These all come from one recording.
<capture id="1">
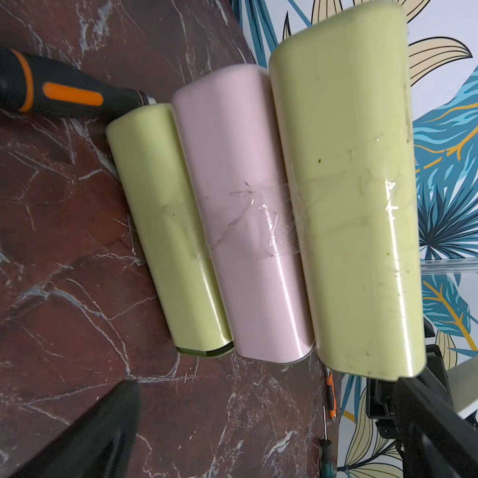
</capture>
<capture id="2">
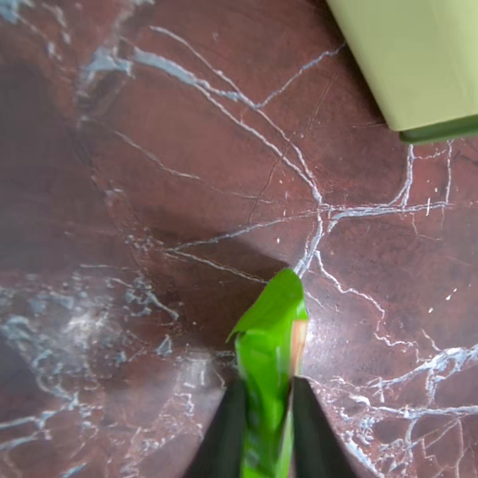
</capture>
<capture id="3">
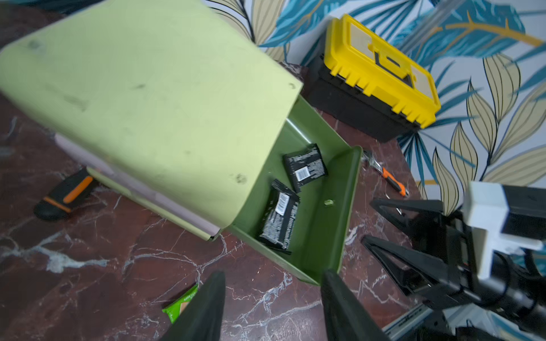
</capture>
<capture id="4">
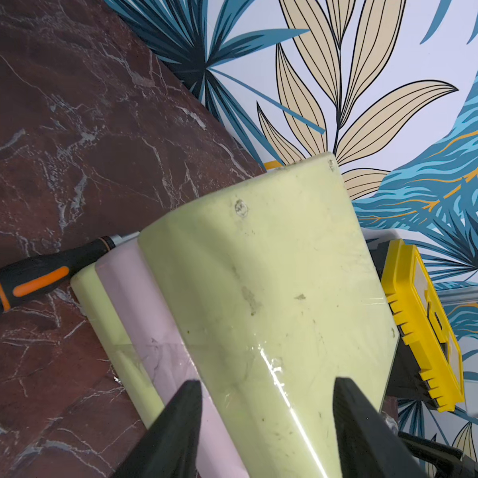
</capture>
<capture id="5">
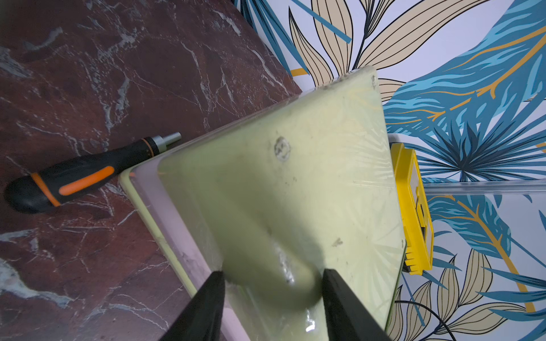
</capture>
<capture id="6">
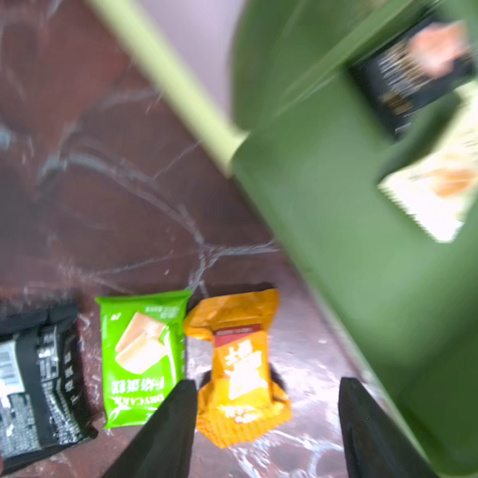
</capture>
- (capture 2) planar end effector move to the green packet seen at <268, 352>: Right by 0.000 m / up by 0.022 m.
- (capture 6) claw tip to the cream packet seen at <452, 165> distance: 0.166 m.
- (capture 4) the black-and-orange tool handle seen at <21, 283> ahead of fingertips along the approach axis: 0.119 m.
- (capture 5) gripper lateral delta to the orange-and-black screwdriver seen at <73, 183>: Left by 0.181 m.
